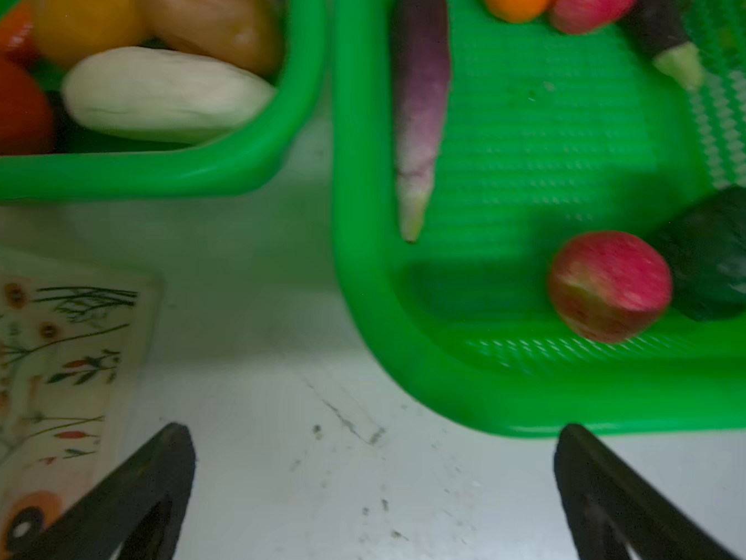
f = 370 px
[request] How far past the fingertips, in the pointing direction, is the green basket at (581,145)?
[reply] About 7.6 inches along the axis.
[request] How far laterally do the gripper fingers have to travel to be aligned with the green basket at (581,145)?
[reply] Just about 5.8 inches to the right.
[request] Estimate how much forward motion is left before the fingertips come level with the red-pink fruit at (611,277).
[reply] Roughly 3.5 inches ahead of the tips.
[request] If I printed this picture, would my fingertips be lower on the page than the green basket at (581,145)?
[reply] Yes.
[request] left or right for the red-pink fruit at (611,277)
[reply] I'd say right.
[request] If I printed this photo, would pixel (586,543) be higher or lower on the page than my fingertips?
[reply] In the photo, pixel (586,543) appears lower than the fingertips.
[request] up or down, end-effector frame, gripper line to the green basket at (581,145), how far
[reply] I'd say 0.9 inches up.
